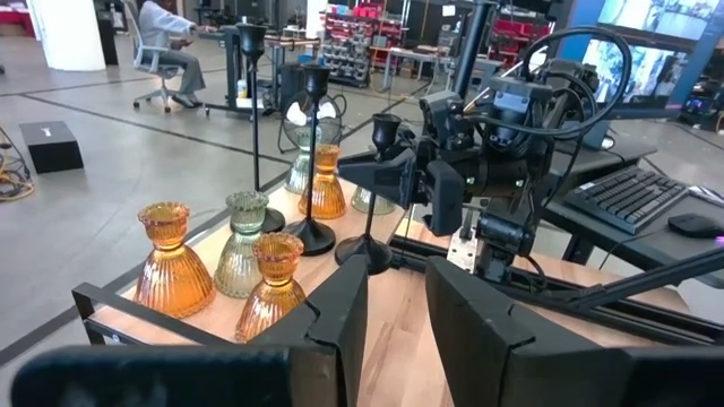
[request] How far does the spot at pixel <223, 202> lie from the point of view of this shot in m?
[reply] Depth: 2.53 m.
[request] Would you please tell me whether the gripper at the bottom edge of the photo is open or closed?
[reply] The gripper is open, with a clear gap between its two black fingers.
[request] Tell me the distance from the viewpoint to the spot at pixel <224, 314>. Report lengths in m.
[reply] Roughly 0.33 m.
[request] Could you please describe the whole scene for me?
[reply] A wooden tabletop holds ribbed glass holders and tall black candlestick-style holders, with a black robot arm reaching in beside them. A keyboard and mouse sit on a dark desk to the right. Behind them is a large, bright workspace with a seated person, shelves, desks and large screens.
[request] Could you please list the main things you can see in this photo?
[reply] I can see amber and pale green ribbed glass holders, tall black candlestick-style holders, a black robot arm, a wooden tabletop, a keyboard, a mouse, an office chair and screens.
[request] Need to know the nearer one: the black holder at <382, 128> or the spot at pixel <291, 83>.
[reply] Closer: the black holder at <382, 128>
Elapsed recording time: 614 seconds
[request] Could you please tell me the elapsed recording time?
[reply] 614 seconds
